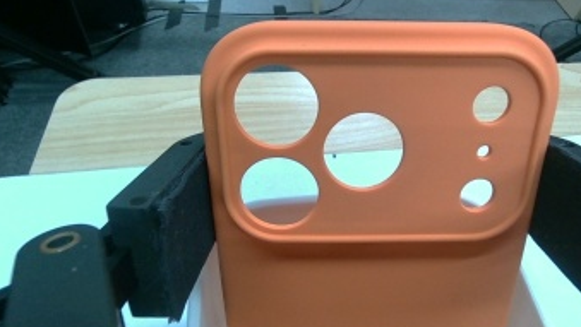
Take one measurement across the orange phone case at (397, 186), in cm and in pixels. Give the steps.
True size ~ 6.8 cm
Endpoints: (211, 186), (535, 186)
Apparent size = 535 - 211 = 324 px
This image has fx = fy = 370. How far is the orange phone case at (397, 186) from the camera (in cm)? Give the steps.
Distance from the camera = focal length * true size / apparent size = 370 * 6.8 / 324 = 7.8 cm
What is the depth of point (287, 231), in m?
0.08
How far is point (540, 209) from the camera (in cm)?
8.2
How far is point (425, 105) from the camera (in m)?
0.07
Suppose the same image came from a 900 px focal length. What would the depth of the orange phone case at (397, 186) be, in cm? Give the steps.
Distance from the camera = focal length * true size / apparent size = 900 * 6.8 / 324 = 18.9 cm
